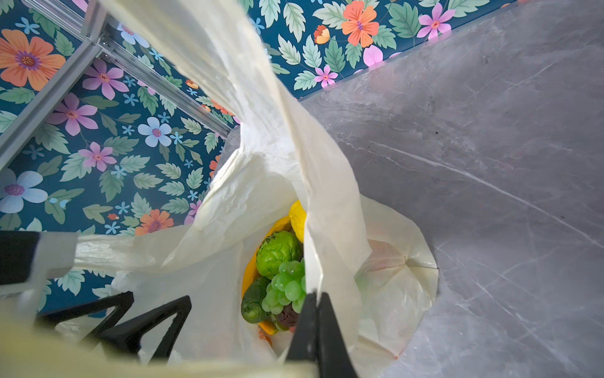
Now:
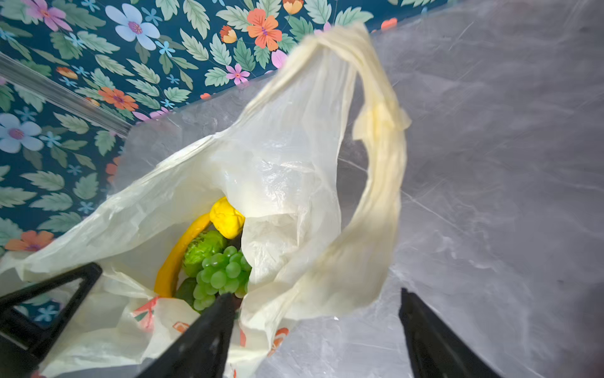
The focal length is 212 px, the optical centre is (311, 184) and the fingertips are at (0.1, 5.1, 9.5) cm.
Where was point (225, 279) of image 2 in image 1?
[299, 293]
